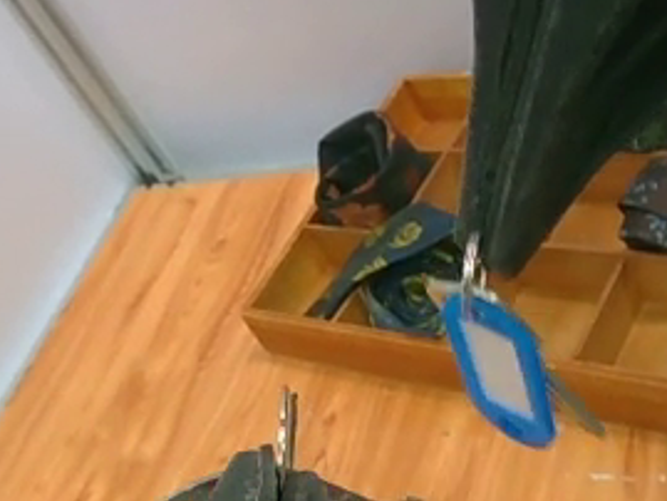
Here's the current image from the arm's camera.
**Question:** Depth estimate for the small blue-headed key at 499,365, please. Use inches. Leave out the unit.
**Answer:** 7.4

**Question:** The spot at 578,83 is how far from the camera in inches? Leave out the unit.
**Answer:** 6.5

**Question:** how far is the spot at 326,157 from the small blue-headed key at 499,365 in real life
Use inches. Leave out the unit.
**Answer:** 22.2

